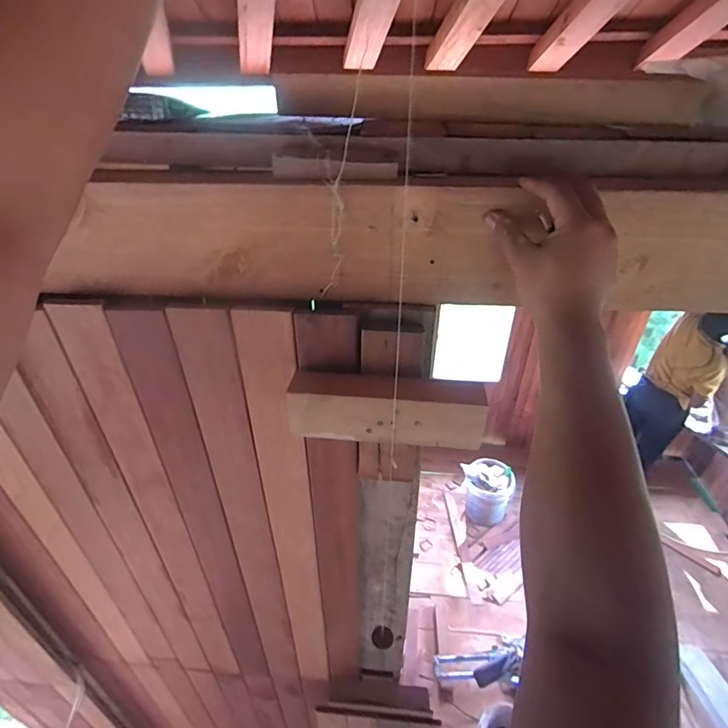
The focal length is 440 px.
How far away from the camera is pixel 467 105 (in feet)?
1.46

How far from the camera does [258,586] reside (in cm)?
76.5

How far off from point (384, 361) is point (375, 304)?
62mm

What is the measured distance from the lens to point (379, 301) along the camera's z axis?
1.530 feet

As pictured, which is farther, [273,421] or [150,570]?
[150,570]

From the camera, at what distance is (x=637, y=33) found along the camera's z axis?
0.94 meters

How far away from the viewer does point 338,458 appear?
22.21 inches

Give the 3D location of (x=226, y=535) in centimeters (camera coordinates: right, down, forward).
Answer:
(-21.9, 27.4, 69.7)

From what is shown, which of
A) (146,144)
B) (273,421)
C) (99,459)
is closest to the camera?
(146,144)

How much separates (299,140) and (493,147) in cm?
18.7

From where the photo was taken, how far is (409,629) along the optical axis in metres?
2.48

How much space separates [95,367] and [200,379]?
122 mm

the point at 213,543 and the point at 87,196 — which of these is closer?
the point at 87,196

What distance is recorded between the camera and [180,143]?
0.44m

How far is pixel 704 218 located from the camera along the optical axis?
397 mm

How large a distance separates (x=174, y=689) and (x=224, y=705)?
0.13 metres

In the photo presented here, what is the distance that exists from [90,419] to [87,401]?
1.25 inches

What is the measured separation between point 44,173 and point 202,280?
0.29m

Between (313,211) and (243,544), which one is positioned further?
(243,544)

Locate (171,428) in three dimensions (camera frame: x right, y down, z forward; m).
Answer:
(-0.246, 0.083, 0.560)

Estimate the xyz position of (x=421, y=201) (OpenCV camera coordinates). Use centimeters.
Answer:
(5.4, -15.1, 40.7)

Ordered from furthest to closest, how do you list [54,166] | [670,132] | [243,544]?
[243,544] > [670,132] > [54,166]

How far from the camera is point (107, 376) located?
1.682ft
